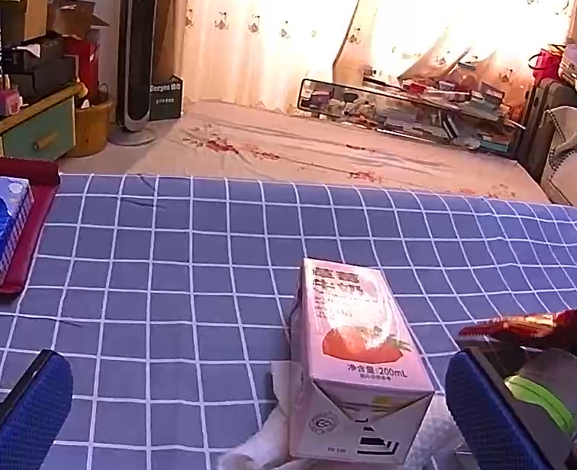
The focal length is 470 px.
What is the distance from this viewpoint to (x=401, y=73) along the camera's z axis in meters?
2.60

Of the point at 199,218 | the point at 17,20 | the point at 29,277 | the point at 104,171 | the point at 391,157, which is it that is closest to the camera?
the point at 29,277

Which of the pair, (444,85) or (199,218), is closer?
(199,218)

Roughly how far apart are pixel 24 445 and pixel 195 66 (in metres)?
2.79

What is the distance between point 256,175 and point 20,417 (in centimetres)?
162.8

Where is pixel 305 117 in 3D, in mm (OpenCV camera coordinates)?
(95, -618, 2428)

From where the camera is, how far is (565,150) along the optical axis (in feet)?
6.20

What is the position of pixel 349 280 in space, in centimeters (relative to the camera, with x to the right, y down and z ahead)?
(3.2, 2.4, 24.5)

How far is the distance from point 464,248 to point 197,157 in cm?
151.0

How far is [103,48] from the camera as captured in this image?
206.3 cm

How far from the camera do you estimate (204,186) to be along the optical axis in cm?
34.4

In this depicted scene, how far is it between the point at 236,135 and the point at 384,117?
2.823 feet

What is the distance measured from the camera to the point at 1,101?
1417mm

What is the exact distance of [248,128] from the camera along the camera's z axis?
216.1 centimetres

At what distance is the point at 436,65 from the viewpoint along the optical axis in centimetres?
255.1

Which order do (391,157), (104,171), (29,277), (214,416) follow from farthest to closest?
(391,157) → (104,171) → (29,277) → (214,416)

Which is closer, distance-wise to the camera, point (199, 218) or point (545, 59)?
point (199, 218)

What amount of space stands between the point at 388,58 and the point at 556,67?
1.00 m

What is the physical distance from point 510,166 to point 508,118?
35.9 centimetres

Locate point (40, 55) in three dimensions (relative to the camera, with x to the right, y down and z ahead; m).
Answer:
(-0.984, -0.723, 1.600)

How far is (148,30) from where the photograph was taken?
2.07m

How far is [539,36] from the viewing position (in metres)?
2.35
